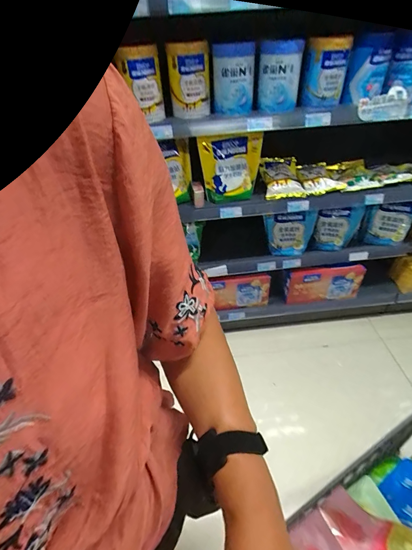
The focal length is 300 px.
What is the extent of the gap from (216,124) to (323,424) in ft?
4.626

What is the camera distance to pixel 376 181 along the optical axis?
3.906 ft

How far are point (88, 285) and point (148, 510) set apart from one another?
267 mm

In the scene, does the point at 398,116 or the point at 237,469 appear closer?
the point at 237,469

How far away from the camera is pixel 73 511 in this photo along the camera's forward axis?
0.748 ft

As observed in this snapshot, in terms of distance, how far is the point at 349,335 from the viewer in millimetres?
1556

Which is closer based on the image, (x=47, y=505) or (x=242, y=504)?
(x=47, y=505)

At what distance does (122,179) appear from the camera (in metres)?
0.181

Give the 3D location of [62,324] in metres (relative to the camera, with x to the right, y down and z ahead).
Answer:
(-0.083, 0.029, 0.172)

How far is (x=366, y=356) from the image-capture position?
4.921 ft

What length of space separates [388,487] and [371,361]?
39.68 inches

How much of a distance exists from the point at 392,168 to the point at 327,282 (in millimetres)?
549

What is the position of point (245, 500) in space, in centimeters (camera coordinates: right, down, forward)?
(3.5, 20.3, 26.8)

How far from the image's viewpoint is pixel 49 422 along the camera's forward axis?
0.171 m

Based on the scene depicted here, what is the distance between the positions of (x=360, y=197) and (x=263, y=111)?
521 millimetres

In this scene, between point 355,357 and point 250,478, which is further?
point 355,357

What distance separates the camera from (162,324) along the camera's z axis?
29.2cm

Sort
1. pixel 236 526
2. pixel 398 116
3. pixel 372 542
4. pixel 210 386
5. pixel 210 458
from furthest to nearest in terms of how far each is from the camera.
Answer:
pixel 398 116
pixel 372 542
pixel 210 386
pixel 210 458
pixel 236 526

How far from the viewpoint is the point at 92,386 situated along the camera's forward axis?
197mm

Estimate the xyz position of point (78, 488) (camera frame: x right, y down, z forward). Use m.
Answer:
(-0.093, 0.156, 0.218)

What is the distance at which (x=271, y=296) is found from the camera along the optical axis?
4.851 feet

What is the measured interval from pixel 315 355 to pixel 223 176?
1027 mm

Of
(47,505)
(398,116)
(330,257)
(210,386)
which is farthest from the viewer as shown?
(330,257)
